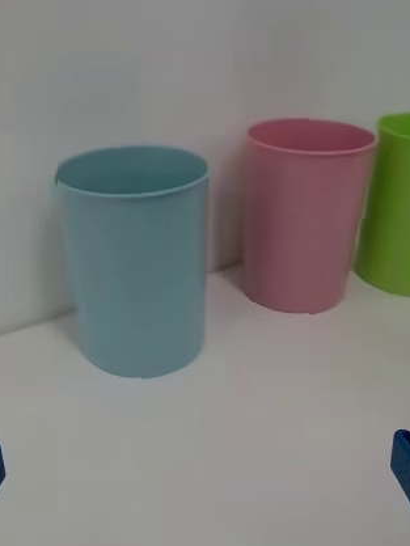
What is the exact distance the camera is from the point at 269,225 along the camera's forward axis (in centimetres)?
65.6

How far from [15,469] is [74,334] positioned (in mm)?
218

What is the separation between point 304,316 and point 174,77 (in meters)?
0.345

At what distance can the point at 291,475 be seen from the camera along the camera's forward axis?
461mm

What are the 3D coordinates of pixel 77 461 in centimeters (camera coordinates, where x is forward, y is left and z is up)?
(47.5, 12.0, -17.9)

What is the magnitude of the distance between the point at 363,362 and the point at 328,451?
15.5 cm

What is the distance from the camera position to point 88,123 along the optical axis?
606mm

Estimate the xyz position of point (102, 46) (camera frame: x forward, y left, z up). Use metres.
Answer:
(0.580, 0.112, 0.248)

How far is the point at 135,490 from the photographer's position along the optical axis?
1.463 ft

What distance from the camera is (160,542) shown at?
1.320ft

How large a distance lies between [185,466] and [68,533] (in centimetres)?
11.7

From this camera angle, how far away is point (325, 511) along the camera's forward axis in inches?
16.84

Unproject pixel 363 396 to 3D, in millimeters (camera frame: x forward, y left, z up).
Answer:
(557, -174, -135)

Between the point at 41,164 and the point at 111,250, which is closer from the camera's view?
the point at 111,250

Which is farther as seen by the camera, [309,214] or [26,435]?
[309,214]

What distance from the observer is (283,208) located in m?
0.633

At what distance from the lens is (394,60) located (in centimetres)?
79.3

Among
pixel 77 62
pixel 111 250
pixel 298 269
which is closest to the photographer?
pixel 111 250

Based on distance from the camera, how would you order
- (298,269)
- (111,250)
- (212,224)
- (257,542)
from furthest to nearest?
1. (212,224)
2. (298,269)
3. (111,250)
4. (257,542)

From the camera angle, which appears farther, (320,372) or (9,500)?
(320,372)

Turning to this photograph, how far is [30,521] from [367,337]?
44.2cm

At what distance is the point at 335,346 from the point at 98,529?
356mm

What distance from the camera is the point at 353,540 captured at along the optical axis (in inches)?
15.93
